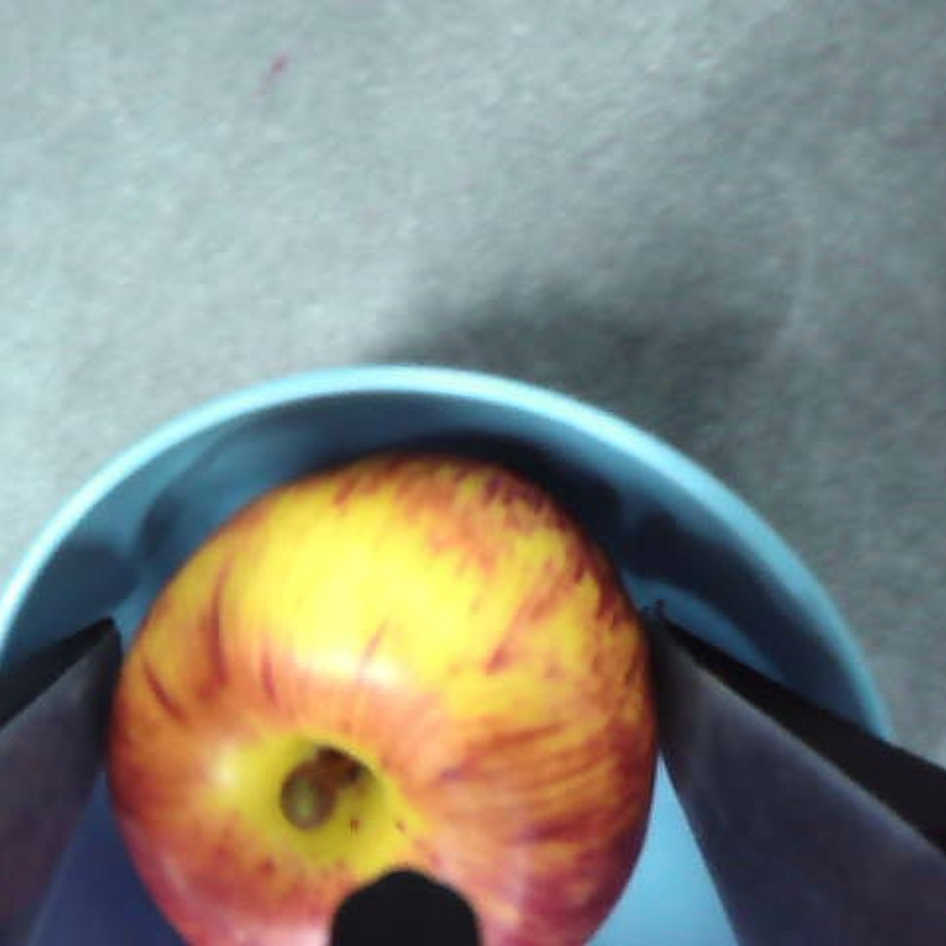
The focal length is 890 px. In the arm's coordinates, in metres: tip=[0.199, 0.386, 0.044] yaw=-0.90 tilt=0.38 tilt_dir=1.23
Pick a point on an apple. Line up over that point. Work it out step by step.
Apple: at (387, 678)
Where the gripper would land: (391, 641)
Offset right in the image ≈ 0.007 m
Offset up in the image ≈ 0.005 m, ignoring height (the point only appears below the landing spot because of the viewpoint)
Image right, in the arm's axes = (cos(yaw), sin(yaw)) = (cos(-0.90), sin(-0.90)) = (0.622, -0.783)
Image up, in the arm's axes = (-sin(yaw), cos(yaw)) = (0.783, 0.622)
Move = offset right × image right + offset up × image up = 0.007 × (0.622, -0.783) + 0.005 × (0.783, 0.622) = (0.008, -0.002) m
Target = tip + move = (0.199, 0.386) + (0.008, -0.002) = (0.207, 0.384) m
Length of the move = √(0.008² + (-0.002)²) = 0.008 m
Already lined up (within 0.02 m)? 0.008 < 0.02, so yes
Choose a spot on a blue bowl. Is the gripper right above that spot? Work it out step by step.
Blue bowl: at (688, 546)
Where the gripper would land: (391, 641)
Offset right in the image ≈ 0.041 m
Offset up in the image ≈ 0.017 m
Image right, in the arm's axes = (cos(yaw), sin(yaw)) = (cos(-0.90), sin(-0.90)) = (0.622, -0.783)
Image up, in the arm's axes = (-sin(yaw), cos(yaw)) = (0.783, 0.622)
Move = offset right × image right + offset up × image up = 0.041 × (0.622, -0.783) + 0.017 × (0.783, 0.622) = (0.039, -0.022) m
Target = tip + move = (0.199, 0.386) + (0.039, -0.022) = (0.238, 0.364) m
Length of the move = √(0.039² + (-0.022)²) = 0.045 m
Lined up (within 0.02 m)? 0.045 ≥ 0.02, so no
